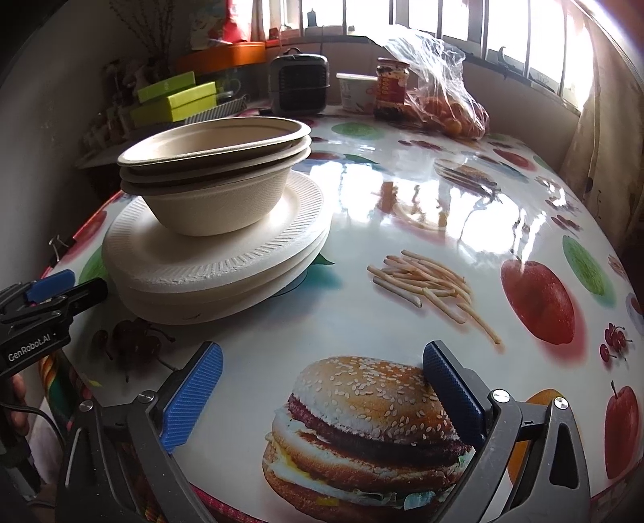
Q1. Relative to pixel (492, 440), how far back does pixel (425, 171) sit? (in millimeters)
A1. 205 mm

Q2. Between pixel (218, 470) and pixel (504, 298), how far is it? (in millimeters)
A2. 190 mm

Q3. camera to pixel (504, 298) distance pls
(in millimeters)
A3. 133 mm

